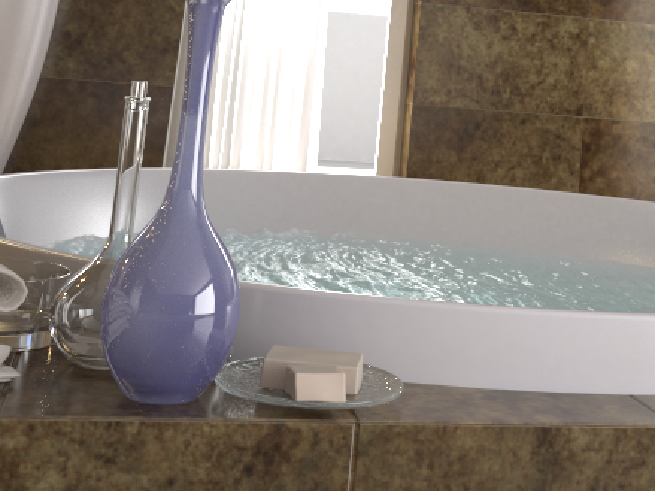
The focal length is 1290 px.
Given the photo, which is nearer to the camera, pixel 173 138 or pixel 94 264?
pixel 94 264

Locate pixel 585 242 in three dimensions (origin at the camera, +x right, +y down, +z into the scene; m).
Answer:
(0.60, 0.00, 3.08)

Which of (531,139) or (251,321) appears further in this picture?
(531,139)

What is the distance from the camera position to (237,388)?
137 cm

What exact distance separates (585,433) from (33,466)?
53 cm

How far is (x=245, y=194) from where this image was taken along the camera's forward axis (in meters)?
3.10

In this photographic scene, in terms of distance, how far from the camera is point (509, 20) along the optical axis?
4.60m

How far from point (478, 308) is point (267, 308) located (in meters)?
0.24

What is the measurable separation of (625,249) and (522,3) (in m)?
1.79

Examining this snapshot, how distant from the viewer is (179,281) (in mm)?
1337

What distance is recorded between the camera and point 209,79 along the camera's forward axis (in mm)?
1365

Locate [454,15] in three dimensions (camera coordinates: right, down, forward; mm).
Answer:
(440, -784, 4564)

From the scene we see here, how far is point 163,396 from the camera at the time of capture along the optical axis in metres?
1.37

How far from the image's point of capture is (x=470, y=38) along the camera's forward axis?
458cm

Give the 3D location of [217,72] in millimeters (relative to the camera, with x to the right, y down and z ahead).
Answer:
(-376, -566, 4417)

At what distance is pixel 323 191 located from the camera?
10.4 ft

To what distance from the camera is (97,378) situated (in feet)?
4.82

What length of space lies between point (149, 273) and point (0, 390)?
189 mm

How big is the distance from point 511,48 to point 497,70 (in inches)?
3.7

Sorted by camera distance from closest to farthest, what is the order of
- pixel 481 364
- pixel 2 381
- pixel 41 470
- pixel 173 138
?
pixel 41 470
pixel 2 381
pixel 481 364
pixel 173 138

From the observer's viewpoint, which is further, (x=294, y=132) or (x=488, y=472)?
(x=294, y=132)

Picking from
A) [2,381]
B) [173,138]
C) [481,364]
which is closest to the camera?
[2,381]

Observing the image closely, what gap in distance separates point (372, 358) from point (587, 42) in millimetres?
3340
